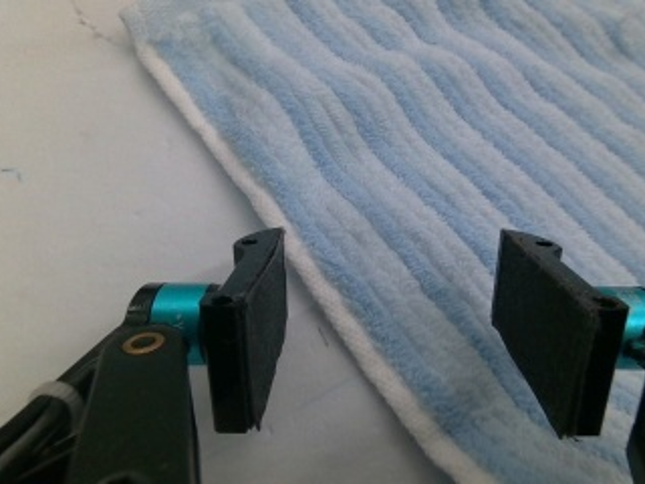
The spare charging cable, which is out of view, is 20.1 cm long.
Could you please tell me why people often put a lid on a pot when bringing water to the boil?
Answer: A lid keeps the heat in, so the water boils sooner.
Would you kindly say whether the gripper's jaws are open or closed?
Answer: They are open.
Identify whichever of the white hem at (x=325, y=293) and the point at (x=353, y=27) lies farther from the camera.
Answer: The point at (x=353, y=27).
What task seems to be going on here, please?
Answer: The robot seems to be getting ready to grasp or fold a towel.
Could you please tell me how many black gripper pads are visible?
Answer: There are two black gripper pads.
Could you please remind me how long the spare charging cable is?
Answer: 20.1 cm
